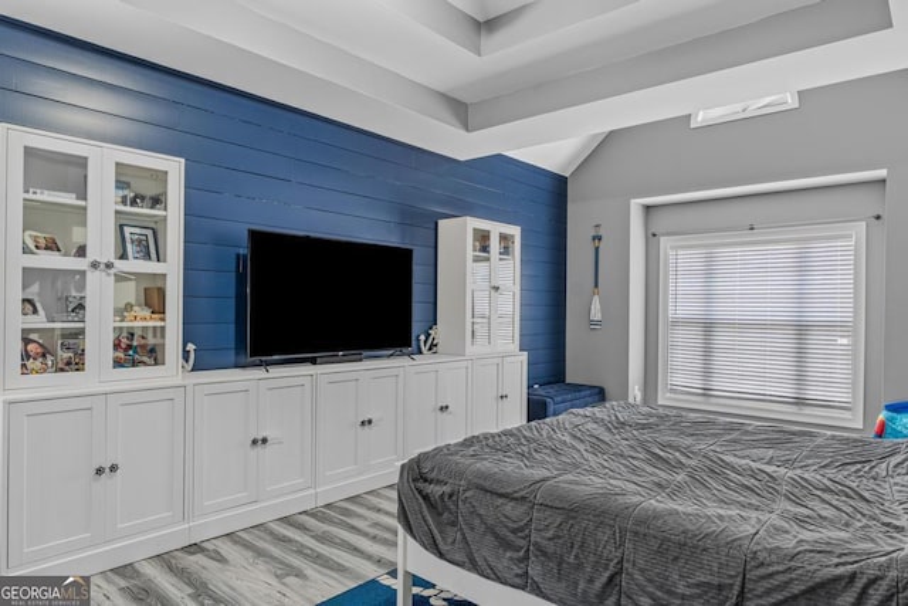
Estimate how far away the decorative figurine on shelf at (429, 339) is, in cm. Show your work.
Endpoints: (432, 324), (432, 354)
Actual span ≈ 23.6 cm
Span in the image = 354 - 324 = 30 px
Focal length ≈ 560 px
Distance = focal length × actual span / span in the image = 560 × 23.6 / 30 = 440.5 cm
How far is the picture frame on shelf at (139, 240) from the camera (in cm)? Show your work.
Endpoints: (120, 242), (158, 242)
Actual span ≈ 18.6 cm
Span in the image = 158 - 120 = 38 px
Distance = focal length × actual span / span in the image = 560 × 18.6 / 38 = 274.1 cm
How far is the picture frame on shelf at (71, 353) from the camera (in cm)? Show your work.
Endpoints: (71, 339), (71, 372)
Actual span ≈ 14.9 cm
Span in the image = 372 - 339 = 33 px
Distance = focal length × actual span / span in the image = 560 × 14.9 / 33 = 252.8 cm
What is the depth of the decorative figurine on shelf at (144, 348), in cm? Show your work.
Endpoints: (143, 334), (143, 366)
Actual span ≈ 15.7 cm
Span in the image = 366 - 334 = 32 px
Distance = focal length × actual span / span in the image = 560 × 15.7 / 32 = 274.8 cm
